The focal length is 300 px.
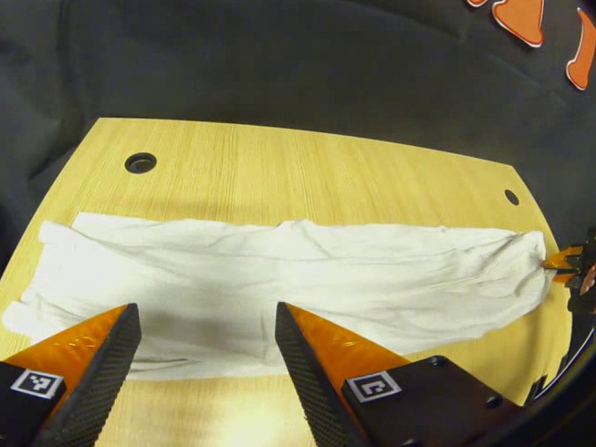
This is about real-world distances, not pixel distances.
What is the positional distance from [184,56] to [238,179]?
10.50 inches

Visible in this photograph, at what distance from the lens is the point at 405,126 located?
1.945ft

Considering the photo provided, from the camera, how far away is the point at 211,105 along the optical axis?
0.508 m

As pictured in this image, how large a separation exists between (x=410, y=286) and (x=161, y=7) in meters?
0.605

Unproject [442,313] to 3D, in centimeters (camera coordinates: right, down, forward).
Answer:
(22.0, 15.0, 37.4)

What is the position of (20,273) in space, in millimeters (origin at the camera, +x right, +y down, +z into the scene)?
(-348, 93, 248)

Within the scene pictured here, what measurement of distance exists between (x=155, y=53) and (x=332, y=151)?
404 millimetres

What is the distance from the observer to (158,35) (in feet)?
1.127

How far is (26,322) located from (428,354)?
0.503m

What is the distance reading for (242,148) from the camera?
527 millimetres

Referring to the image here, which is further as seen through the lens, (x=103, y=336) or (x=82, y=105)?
(x=82, y=105)

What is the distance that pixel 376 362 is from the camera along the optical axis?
0.098 meters

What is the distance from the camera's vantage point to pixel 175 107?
0.500 metres

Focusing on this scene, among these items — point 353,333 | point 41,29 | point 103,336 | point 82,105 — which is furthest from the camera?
point 82,105

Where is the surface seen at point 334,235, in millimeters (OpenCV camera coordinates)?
(53, 21, 422)

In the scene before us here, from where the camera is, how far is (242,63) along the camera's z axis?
427 mm

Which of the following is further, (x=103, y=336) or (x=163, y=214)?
(x=163, y=214)

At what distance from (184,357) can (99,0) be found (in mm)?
596

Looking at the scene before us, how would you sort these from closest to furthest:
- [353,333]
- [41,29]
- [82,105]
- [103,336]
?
[103,336]
[353,333]
[41,29]
[82,105]

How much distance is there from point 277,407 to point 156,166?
44.9 cm

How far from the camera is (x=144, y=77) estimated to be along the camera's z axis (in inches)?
16.46

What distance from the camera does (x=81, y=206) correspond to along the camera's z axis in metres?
0.351

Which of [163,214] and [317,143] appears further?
[317,143]
